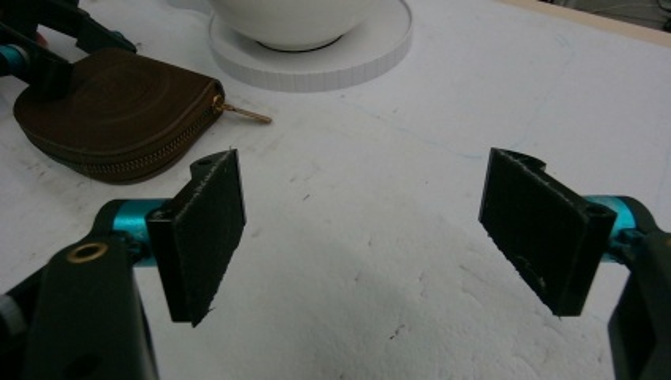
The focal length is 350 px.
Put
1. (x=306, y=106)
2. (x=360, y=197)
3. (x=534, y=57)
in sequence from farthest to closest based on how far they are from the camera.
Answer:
(x=534, y=57) > (x=306, y=106) > (x=360, y=197)

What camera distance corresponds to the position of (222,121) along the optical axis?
0.732 feet

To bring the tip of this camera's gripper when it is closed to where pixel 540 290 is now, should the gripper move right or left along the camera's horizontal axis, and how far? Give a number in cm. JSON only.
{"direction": "right", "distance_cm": 4.4}

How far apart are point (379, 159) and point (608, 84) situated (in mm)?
176

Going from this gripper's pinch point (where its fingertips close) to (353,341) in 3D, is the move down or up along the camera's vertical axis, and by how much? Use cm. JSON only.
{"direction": "down", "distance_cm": 5.4}

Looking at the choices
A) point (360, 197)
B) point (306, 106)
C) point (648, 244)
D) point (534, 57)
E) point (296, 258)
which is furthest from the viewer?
point (534, 57)

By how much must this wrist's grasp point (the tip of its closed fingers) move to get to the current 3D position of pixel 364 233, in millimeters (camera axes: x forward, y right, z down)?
(55, 6, 15)

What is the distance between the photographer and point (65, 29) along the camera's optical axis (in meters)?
0.239

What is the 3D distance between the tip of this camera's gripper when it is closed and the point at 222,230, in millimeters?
44

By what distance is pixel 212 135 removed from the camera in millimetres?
215

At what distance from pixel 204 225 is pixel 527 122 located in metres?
0.206

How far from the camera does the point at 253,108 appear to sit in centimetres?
23.1

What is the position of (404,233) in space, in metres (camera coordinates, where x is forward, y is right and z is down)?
(0.167, 0.034, 0.021)

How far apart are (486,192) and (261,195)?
0.374 feet

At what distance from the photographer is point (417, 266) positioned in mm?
156

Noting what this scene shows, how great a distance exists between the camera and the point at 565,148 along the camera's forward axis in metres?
0.200

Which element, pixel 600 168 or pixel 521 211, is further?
pixel 600 168

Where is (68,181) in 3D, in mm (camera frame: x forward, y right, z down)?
(194, -152, -5)

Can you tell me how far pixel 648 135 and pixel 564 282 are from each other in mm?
191

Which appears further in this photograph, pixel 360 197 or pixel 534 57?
pixel 534 57

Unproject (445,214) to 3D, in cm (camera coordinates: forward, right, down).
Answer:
(17.4, 5.6, 1.3)

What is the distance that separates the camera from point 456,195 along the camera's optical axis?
0.593 ft

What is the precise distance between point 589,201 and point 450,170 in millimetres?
115

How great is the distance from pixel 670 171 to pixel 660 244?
0.543ft

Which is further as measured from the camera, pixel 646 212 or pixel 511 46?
pixel 511 46

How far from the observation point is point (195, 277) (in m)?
0.079

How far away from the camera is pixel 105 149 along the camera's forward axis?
0.578 feet
